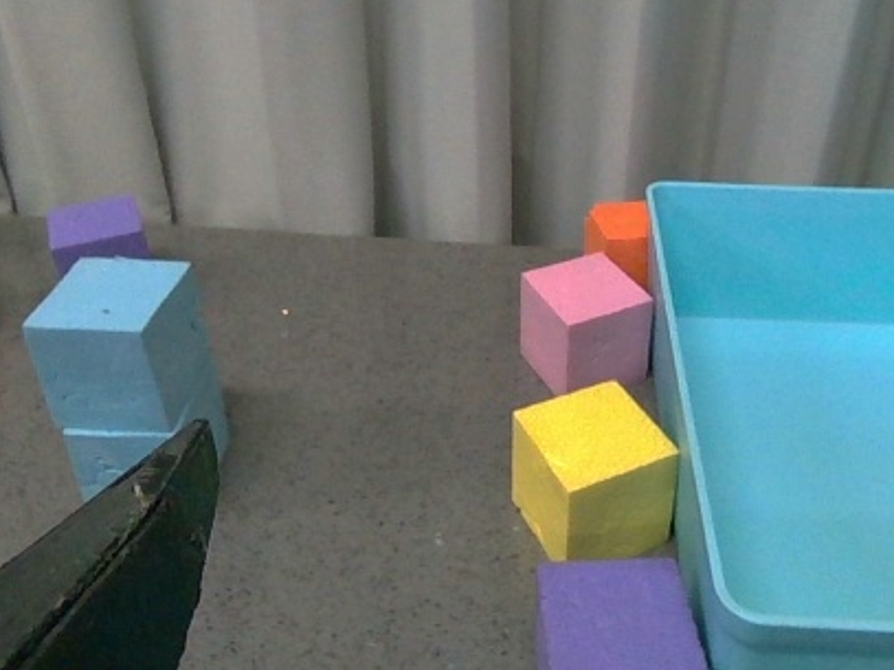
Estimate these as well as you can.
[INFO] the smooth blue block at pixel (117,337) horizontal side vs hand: left
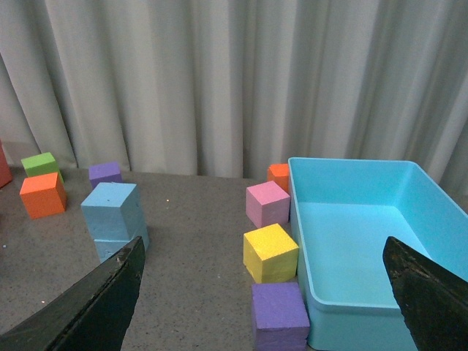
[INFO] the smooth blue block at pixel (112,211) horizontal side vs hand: left
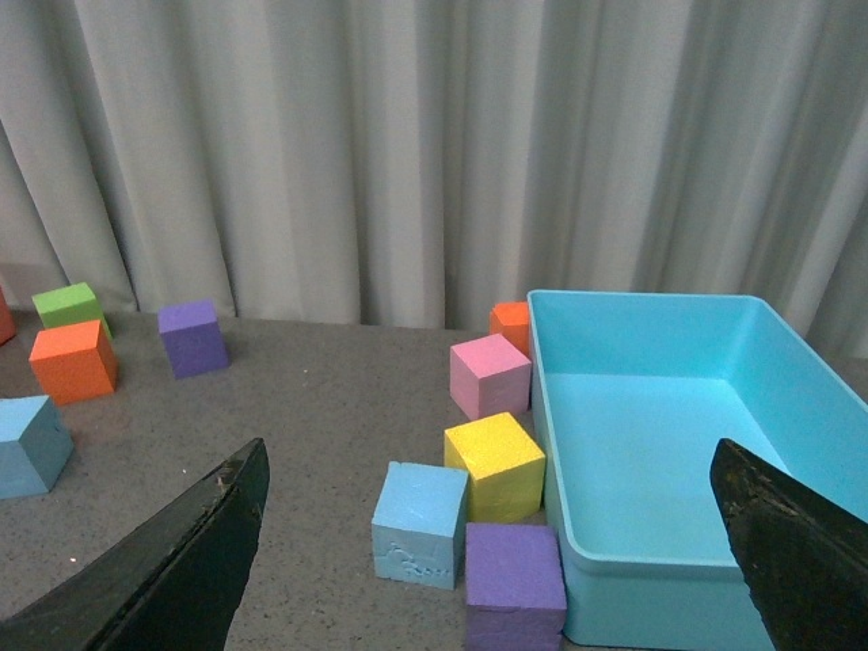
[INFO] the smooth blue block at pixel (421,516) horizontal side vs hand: left
